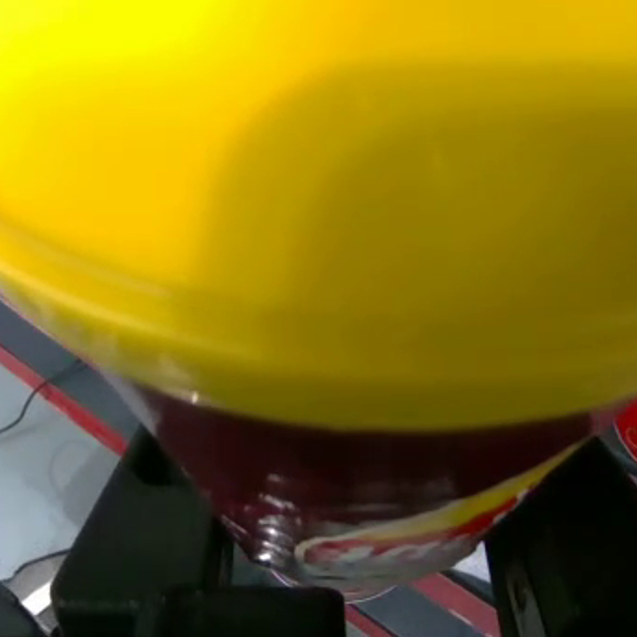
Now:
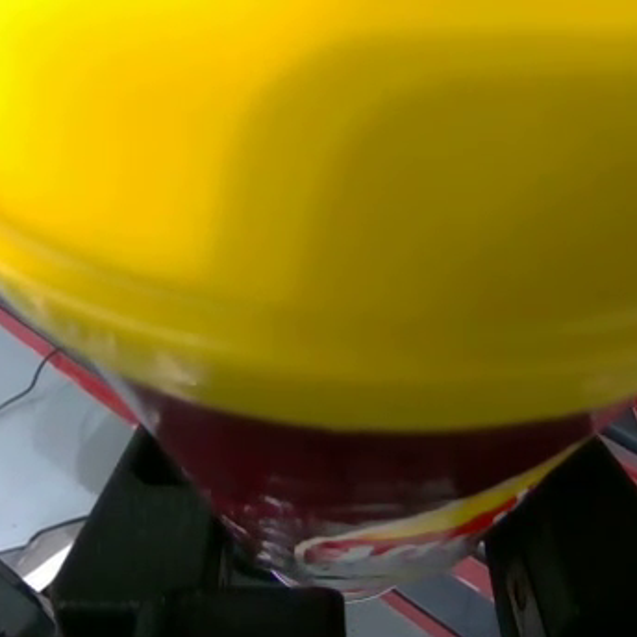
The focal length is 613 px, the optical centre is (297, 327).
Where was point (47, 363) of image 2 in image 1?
[37, 395]
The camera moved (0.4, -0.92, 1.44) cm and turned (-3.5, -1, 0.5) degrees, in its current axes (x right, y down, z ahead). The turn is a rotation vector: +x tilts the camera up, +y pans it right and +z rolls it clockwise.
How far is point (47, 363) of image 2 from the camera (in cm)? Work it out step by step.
In image 1: (37, 395)
Lens distortion: small
Corrected for the turn = (37, 395) rotated by (3.5, 1, -0.5) degrees = (51, 359)
Parallax in x = 51 - 47 = 4 px, too small to triangulate
Estimated depth ≈ 131.1 cm
